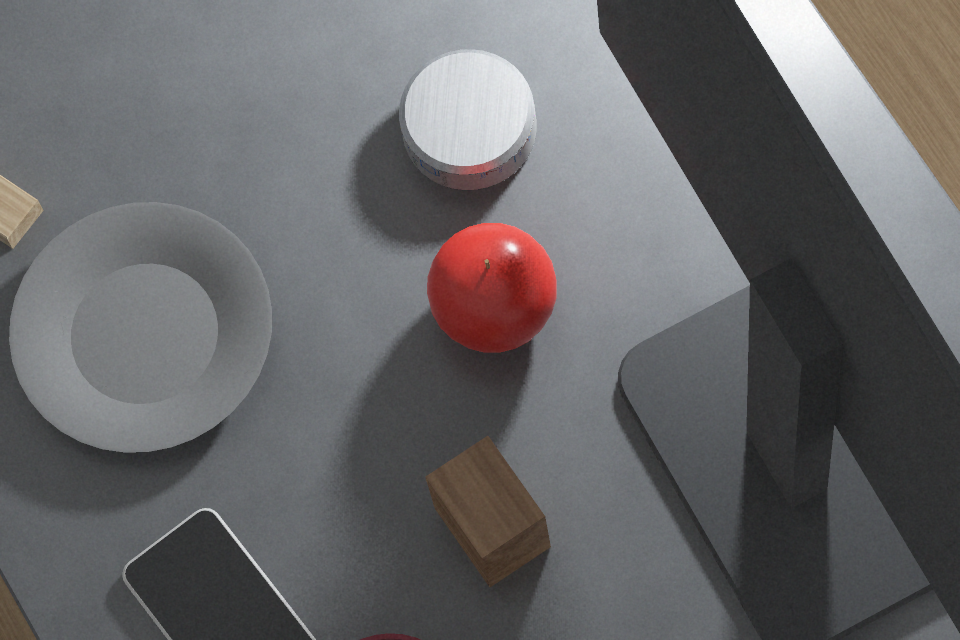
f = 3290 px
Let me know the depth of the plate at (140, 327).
Around 2.05 m.
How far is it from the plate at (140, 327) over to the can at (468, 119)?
Around 0.24 m.
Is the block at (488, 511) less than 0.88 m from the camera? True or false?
False.
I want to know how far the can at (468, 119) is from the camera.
Around 2.05 m.
